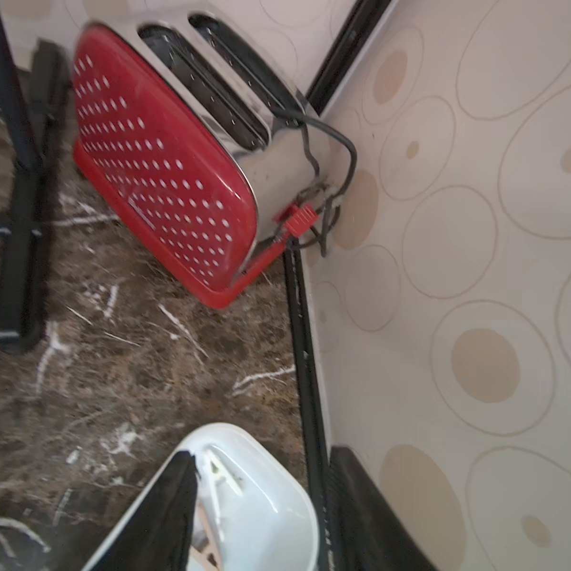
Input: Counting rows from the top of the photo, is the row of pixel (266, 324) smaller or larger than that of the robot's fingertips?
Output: smaller
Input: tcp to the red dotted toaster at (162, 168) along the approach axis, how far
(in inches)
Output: about 9.7 in
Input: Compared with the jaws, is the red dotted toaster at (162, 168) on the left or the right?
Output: left
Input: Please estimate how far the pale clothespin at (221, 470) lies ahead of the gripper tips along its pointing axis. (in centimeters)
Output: about 15.9 cm
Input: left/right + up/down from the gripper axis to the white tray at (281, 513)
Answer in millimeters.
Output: right by 19 mm, down by 271 mm
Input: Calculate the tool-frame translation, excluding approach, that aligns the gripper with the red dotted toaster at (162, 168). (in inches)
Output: left by 3.8 in, up by 1.7 in
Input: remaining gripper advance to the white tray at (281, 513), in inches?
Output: about 5.6 in
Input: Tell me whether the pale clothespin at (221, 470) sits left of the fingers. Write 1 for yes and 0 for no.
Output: 1
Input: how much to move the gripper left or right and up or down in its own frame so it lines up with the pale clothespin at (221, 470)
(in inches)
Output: left by 1.8 in, down by 9.1 in
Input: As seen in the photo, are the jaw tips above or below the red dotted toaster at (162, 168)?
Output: below
